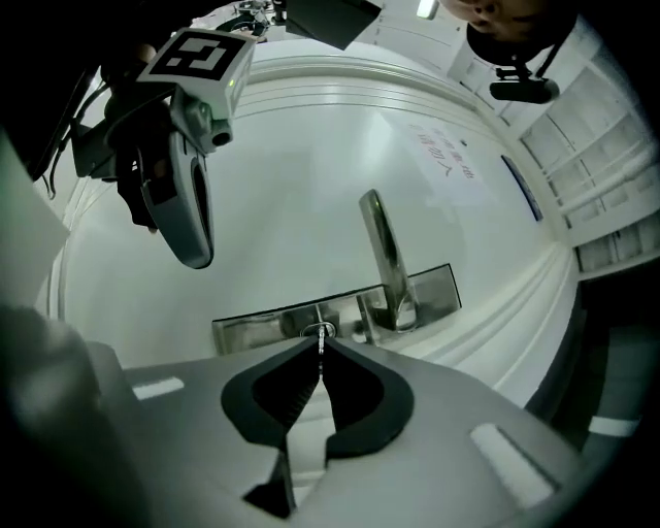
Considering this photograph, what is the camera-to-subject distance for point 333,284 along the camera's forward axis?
0.190 metres

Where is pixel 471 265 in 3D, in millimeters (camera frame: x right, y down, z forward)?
(245, 9, 210)

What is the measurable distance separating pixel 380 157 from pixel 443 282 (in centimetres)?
24.0

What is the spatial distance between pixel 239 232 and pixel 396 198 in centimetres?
24.1

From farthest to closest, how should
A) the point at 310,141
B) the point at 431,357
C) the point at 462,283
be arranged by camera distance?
the point at 310,141
the point at 462,283
the point at 431,357

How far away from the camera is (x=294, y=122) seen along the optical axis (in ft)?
0.859

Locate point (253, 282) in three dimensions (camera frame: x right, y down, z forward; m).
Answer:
(-0.094, 0.027, 0.183)

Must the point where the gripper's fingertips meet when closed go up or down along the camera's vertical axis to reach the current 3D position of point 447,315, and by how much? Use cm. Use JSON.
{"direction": "down", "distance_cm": 2.5}

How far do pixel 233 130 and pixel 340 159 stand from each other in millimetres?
257

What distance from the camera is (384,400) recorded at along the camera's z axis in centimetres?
4.2

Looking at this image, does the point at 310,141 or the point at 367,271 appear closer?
the point at 367,271

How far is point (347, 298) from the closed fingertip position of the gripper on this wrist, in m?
0.076

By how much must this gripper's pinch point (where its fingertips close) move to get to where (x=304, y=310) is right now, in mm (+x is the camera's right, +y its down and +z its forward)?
(-21, 6, 68)

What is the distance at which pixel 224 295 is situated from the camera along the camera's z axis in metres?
0.176

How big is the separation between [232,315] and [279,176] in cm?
21.1

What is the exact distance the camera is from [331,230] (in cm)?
20.6

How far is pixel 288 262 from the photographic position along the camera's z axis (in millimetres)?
192

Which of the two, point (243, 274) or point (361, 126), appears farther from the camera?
point (361, 126)

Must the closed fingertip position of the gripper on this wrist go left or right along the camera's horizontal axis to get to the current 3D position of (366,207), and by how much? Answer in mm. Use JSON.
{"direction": "right", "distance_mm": 44}

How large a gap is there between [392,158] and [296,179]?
185 mm

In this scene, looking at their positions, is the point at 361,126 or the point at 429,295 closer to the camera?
the point at 429,295

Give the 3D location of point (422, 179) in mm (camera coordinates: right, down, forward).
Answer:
(174, -149, 243)

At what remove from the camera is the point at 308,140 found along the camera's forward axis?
0.810 ft

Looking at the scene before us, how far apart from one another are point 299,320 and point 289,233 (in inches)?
4.35

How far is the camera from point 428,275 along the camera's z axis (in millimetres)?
197

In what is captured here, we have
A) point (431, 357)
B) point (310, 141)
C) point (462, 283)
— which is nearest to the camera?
point (431, 357)

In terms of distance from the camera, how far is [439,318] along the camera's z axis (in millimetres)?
180
